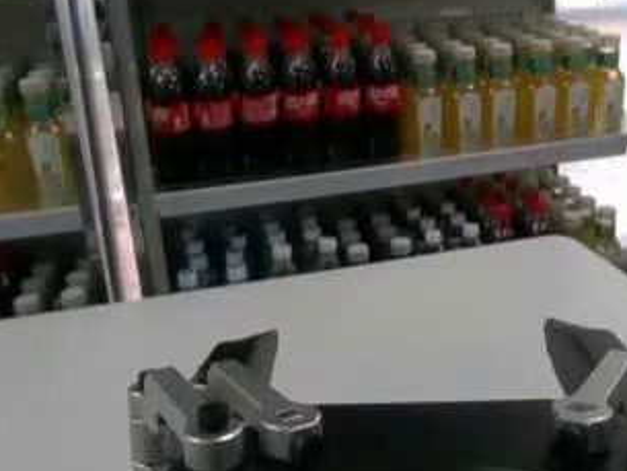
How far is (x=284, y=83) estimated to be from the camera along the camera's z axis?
3.736ft

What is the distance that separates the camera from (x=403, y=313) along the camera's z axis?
570 mm

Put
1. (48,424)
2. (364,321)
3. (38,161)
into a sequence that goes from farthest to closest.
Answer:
1. (38,161)
2. (364,321)
3. (48,424)

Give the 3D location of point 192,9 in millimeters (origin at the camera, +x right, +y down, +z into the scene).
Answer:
(-241, -455, 1375)

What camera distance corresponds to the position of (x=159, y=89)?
1.098 meters

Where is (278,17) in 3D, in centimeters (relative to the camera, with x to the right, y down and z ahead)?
(-6.8, -43.9, 136.1)

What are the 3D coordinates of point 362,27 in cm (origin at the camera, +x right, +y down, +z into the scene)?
(9.2, -38.1, 122.4)

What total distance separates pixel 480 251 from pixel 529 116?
0.653 m

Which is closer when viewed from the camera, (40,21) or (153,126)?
(153,126)

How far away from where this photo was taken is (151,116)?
1120mm

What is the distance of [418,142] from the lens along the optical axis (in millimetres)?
1203

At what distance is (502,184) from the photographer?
1.410 metres

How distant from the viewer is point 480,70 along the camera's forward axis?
47.78 inches

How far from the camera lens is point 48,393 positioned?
1.671 ft

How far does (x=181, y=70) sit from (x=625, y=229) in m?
1.488

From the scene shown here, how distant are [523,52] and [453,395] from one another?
90.4 cm

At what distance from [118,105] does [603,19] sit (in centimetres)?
138.2

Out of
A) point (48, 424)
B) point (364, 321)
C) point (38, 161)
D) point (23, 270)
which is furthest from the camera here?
point (23, 270)

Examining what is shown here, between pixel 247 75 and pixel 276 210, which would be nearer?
pixel 247 75

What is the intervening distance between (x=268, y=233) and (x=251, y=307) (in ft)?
2.298

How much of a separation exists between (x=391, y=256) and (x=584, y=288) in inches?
27.18

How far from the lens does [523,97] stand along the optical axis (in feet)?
3.969
